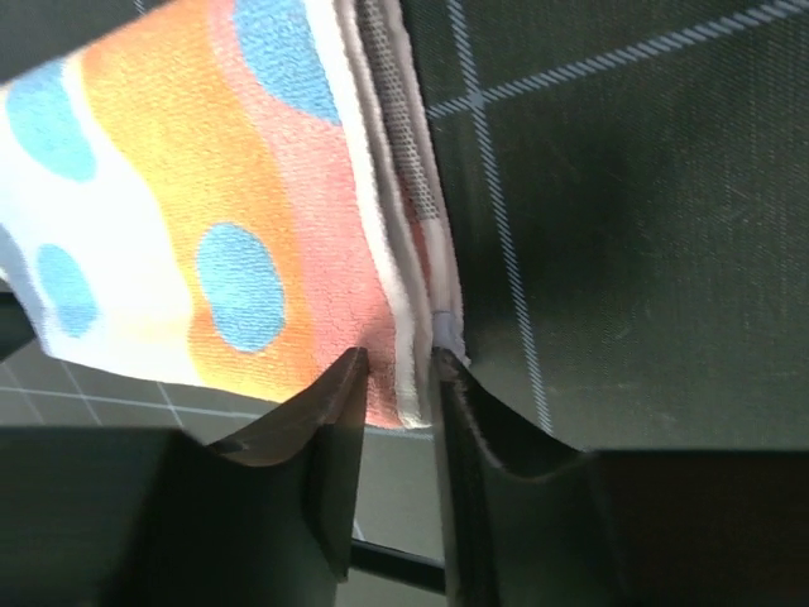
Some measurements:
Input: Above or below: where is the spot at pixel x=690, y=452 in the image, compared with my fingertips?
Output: below
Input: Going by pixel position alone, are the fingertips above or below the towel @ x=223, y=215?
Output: below
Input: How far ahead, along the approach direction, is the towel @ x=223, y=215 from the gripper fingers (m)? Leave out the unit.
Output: 0.043
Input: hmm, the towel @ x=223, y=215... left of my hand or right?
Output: left
